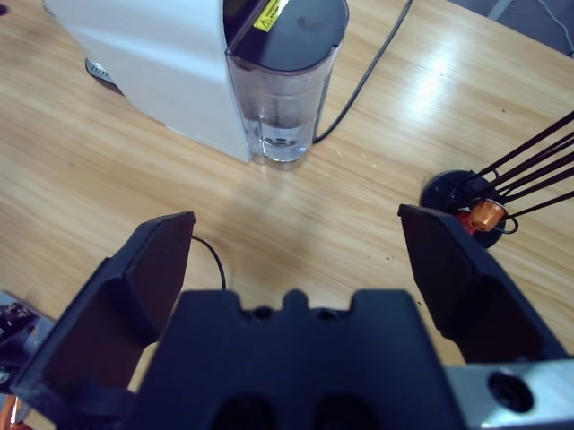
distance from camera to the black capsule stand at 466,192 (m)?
approximately 0.345 m
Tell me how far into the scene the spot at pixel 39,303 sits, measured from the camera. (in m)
approximately 0.301 m
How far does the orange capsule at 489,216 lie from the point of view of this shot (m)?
approximately 0.275 m
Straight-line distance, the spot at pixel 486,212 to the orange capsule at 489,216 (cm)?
approximately 0.4 cm
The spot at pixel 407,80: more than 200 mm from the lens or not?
yes
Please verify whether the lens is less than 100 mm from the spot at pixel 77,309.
yes
